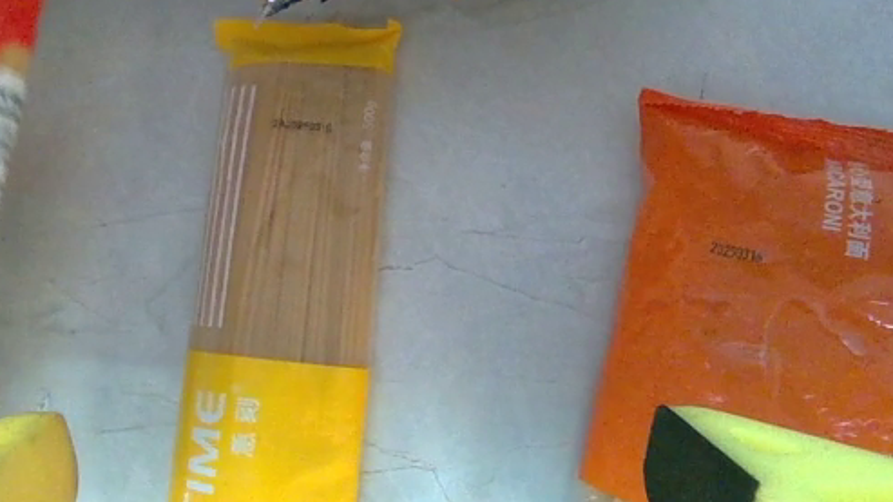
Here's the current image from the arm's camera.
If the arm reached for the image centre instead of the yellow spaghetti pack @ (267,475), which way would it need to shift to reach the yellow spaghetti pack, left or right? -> left
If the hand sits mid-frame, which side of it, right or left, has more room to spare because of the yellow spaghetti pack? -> right
